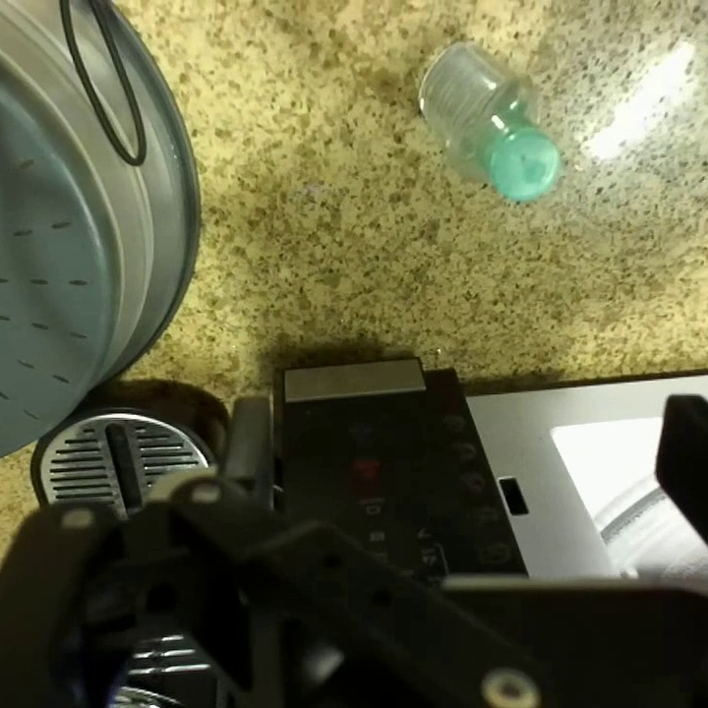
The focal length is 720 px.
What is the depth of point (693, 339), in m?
0.42
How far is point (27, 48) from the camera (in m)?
0.26
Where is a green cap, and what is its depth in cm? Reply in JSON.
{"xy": [525, 165], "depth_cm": 23.2}
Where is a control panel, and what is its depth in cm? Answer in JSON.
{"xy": [382, 452], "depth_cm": 32.6}
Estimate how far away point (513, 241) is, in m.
0.38
